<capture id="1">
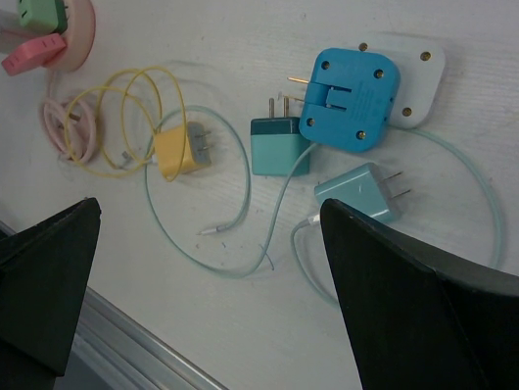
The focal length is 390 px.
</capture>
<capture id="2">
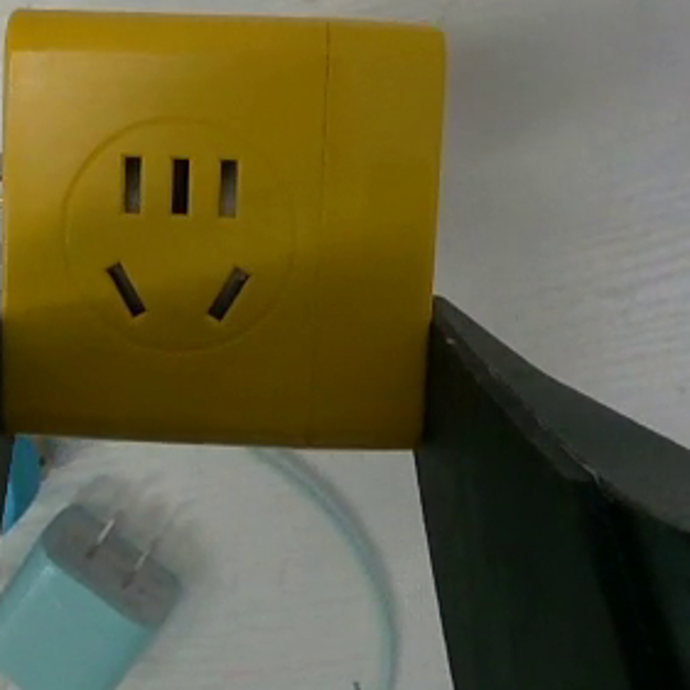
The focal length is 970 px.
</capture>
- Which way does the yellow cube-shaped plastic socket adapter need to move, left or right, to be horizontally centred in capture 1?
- Right.
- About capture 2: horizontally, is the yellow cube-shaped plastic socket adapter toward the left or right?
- Left.
